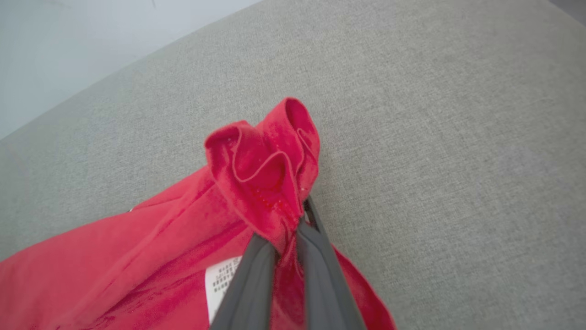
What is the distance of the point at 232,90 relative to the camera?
0.208 m

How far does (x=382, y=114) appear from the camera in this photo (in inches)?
6.32

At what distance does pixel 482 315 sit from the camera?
0.108 meters

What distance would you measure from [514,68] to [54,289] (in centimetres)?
38.7

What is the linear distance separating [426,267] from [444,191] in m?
0.046

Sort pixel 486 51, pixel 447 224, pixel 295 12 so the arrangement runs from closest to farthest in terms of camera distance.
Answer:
pixel 447 224, pixel 486 51, pixel 295 12

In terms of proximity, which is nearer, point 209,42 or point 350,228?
point 350,228

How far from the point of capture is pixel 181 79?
0.240 meters

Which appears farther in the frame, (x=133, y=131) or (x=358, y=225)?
(x=133, y=131)

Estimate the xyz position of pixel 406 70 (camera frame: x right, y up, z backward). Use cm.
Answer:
(8.7, 8.6, -17.1)

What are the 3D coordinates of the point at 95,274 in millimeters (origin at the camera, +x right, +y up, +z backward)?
(-147, -68, -162)

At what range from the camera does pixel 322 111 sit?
6.81 inches

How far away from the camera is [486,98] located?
0.148 meters

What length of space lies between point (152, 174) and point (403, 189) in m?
0.197

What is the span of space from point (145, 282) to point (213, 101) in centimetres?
15.6

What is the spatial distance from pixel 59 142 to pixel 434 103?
0.403m

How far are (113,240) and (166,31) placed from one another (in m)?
0.474

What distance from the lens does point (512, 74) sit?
0.494ft

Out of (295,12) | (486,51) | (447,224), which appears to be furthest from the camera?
(295,12)

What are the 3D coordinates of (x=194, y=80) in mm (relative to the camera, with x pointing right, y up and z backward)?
(-102, 105, -231)

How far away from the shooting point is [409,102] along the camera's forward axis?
0.524 ft

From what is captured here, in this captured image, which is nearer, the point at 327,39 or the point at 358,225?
the point at 358,225

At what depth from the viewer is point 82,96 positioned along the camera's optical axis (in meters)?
0.316
